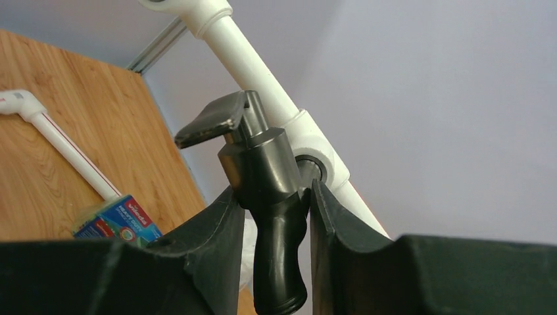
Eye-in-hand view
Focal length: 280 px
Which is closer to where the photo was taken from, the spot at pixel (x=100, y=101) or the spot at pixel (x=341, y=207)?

The spot at pixel (x=341, y=207).

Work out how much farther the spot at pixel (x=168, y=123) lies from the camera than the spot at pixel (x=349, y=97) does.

0.161 meters.

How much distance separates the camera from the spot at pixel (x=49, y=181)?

0.423 meters.

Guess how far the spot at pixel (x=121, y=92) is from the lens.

0.677 meters.

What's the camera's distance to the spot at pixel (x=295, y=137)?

0.200 meters.

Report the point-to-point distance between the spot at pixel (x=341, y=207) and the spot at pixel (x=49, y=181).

0.489 meters.

